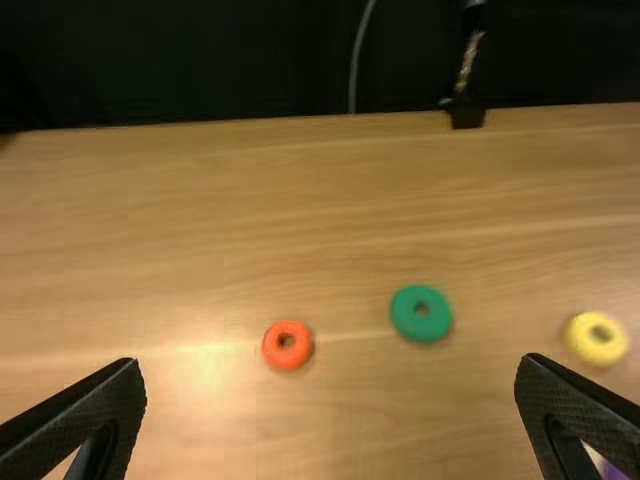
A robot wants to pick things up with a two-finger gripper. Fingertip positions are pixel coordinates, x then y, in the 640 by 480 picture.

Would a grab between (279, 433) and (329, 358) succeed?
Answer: No

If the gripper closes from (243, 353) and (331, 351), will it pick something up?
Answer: Yes

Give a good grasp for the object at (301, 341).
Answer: [[251, 356], [323, 342]]

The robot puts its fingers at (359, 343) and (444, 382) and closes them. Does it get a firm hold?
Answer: No

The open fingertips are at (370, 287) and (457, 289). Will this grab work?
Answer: No

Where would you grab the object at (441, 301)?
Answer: [[380, 300], [459, 334]]

